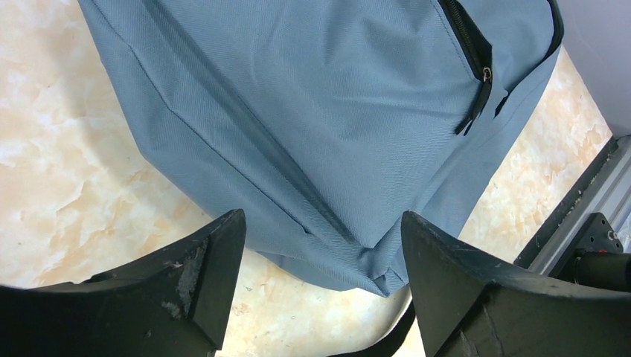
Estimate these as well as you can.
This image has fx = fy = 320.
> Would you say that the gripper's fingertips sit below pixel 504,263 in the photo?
no
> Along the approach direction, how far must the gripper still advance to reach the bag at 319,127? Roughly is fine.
7 centimeters
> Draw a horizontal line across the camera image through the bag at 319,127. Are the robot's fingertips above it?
no
